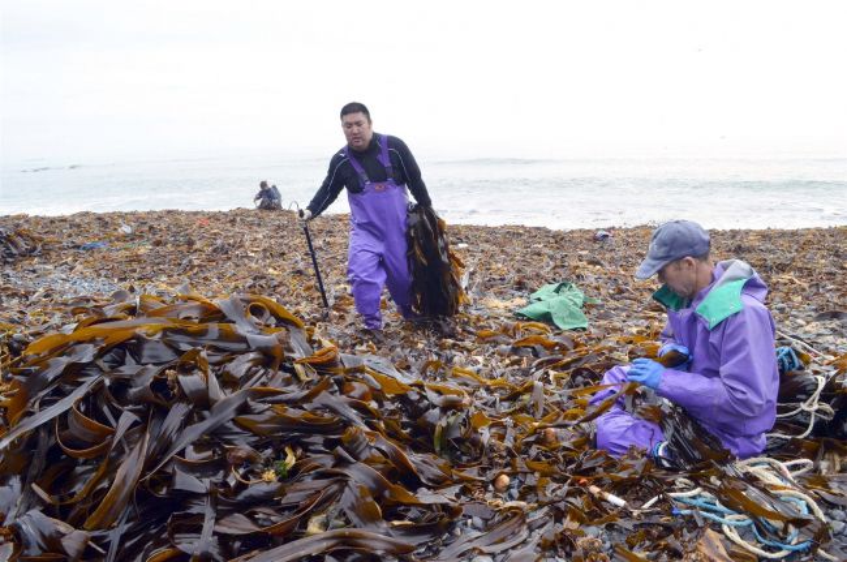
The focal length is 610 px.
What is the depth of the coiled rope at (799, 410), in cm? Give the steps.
Edges: (835, 371), (775, 438)
Actual span ≈ 38.3 cm
Apparent span = √((835 − 775)² + (438 − 371)²) = 90 px
Distance = focal length × actual span ÷ apparent span = 610 × 38.3 ÷ 90 = 259.6 cm
